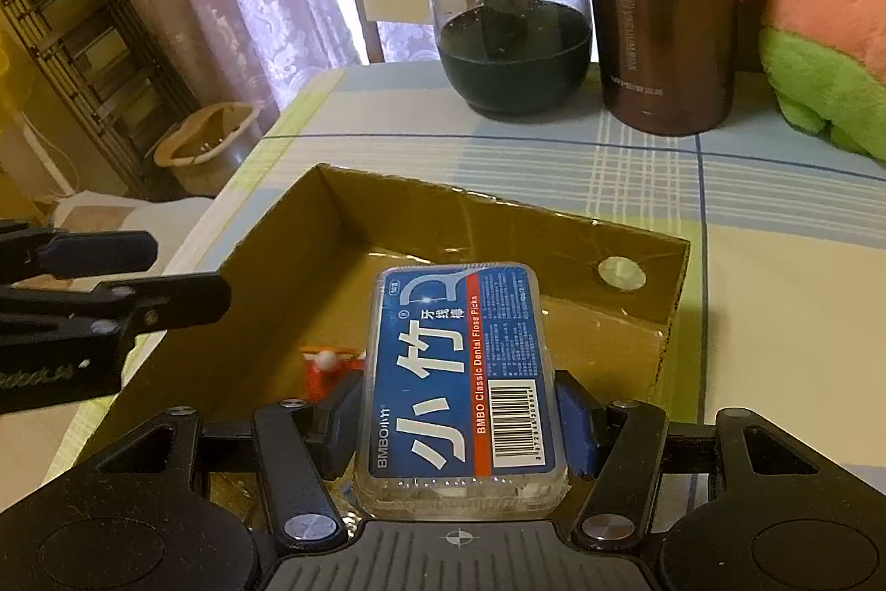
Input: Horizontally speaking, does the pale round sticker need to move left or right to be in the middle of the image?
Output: left
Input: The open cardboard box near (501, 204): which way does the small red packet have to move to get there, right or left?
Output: right
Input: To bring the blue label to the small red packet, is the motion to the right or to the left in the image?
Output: left
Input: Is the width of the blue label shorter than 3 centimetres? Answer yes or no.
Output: No.
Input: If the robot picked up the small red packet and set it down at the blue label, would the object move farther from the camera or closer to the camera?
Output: closer
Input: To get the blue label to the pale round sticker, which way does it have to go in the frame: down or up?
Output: up
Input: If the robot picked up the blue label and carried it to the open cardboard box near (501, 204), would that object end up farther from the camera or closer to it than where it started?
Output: farther
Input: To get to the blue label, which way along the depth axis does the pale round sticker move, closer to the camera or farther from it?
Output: closer
